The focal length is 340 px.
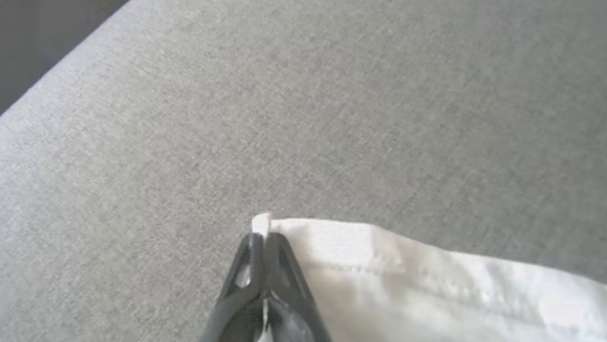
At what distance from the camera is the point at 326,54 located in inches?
5.30

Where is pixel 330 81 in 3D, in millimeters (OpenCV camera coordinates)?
(10, -32, 129)

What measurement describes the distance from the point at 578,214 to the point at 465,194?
0.033m

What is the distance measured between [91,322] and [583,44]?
19.5cm

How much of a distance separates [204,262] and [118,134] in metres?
0.061

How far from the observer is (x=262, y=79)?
0.426 feet

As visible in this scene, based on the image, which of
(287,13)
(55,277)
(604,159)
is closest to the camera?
(55,277)

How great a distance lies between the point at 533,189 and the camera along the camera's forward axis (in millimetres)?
111

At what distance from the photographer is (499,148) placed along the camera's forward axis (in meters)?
0.117

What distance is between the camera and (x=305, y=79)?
5.09 inches

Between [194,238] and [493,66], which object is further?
[493,66]

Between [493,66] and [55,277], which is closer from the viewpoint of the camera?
[55,277]

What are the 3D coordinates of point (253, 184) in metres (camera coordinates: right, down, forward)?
(-0.016, 0.004, 0.110)

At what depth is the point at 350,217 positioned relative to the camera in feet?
0.349

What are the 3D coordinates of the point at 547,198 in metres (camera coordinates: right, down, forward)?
(0.074, 0.009, 0.110)

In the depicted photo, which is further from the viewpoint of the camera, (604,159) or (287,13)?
(287,13)

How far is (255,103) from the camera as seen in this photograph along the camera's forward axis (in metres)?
0.125

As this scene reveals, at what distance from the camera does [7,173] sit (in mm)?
115

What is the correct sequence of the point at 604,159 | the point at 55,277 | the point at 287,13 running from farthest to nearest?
the point at 287,13 > the point at 604,159 > the point at 55,277

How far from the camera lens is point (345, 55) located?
0.134m

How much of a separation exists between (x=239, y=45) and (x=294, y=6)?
2.9 centimetres

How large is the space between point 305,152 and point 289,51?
0.146 ft

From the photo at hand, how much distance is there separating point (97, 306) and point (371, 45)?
131mm
